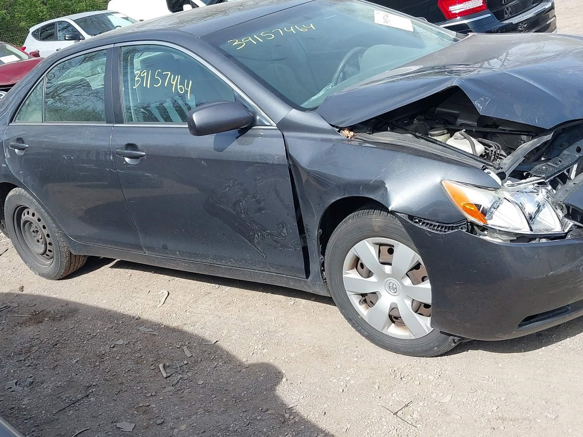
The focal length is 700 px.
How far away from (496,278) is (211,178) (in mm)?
1665

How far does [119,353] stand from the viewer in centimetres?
423

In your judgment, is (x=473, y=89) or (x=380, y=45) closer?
(x=473, y=89)

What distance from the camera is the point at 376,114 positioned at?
131 inches

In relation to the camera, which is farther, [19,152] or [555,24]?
[555,24]

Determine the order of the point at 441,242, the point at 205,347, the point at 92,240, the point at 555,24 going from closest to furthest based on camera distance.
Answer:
the point at 441,242 → the point at 205,347 → the point at 92,240 → the point at 555,24

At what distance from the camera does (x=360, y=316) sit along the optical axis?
11.6 ft

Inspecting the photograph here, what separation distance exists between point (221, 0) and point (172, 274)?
495cm

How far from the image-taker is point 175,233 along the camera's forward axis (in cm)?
427

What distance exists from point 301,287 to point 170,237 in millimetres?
963

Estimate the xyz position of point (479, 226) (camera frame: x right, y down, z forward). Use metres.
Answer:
(0.81, 0.03, 2.98)

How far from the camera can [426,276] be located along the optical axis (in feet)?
10.7

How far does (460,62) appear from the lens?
12.2 feet

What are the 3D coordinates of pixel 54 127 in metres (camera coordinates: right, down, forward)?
(-1.62, -0.63, 4.81)

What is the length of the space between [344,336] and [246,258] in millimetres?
696

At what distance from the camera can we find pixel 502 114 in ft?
10.3

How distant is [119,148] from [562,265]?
8.75 ft

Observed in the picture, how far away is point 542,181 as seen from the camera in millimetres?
3023

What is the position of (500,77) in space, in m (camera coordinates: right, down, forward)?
(1.00, -0.67, 3.30)

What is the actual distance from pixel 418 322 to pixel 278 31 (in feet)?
6.34

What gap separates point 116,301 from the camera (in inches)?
194

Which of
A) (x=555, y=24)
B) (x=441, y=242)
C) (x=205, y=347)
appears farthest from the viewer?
(x=555, y=24)
